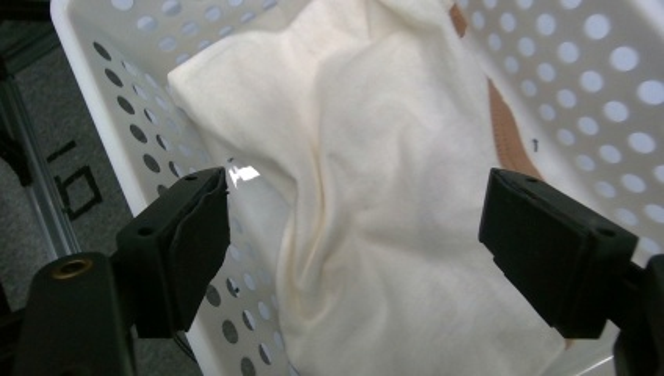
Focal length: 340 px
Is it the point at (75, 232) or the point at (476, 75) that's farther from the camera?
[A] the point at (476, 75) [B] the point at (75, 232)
B

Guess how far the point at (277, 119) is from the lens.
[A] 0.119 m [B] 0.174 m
B

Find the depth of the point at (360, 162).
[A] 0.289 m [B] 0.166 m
B

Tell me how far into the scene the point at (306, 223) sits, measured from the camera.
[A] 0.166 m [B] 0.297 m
A

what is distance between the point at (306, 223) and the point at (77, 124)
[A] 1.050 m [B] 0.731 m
A

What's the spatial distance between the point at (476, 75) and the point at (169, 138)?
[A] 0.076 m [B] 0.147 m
B

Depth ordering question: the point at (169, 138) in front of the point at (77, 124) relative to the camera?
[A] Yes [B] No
A

